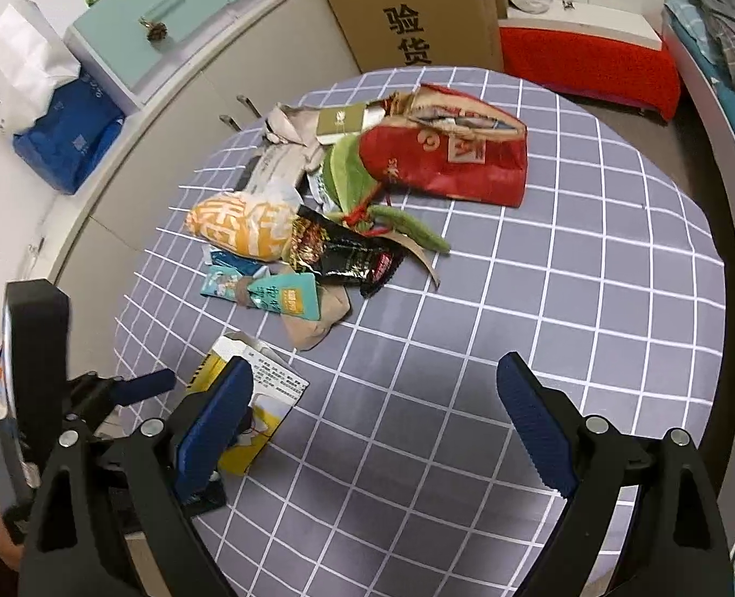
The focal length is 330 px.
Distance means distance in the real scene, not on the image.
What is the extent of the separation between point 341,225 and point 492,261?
11.0 cm

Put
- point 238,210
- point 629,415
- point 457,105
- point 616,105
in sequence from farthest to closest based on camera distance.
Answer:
point 616,105 → point 238,210 → point 457,105 → point 629,415

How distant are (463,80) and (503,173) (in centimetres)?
16.6

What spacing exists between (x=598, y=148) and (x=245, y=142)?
1.303 feet

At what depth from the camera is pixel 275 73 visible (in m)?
0.69

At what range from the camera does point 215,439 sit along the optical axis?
0.08 m

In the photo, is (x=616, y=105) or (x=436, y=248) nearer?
(x=436, y=248)

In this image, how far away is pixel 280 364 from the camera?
8.57 inches

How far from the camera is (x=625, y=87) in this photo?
2.624ft

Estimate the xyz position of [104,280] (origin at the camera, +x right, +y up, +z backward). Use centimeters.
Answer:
(-50.1, 2.0, -48.9)

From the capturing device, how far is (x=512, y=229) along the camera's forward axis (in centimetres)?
21.1

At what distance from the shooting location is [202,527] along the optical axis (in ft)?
0.66

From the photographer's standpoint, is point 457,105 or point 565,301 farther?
point 457,105

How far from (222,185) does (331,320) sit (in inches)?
9.88

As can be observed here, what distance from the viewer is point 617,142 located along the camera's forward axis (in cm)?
20.1

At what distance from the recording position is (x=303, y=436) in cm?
20.8

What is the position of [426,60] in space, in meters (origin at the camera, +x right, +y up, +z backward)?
(0.180, 0.728, -0.824)

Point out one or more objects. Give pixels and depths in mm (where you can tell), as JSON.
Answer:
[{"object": "carton", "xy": [265, 382], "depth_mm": 216}, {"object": "blue bag", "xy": [66, 145]}, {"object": "red-covered bench", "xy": [589, 64], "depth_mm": 798}, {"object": "tall cardboard box", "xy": [411, 4], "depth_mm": 641}]
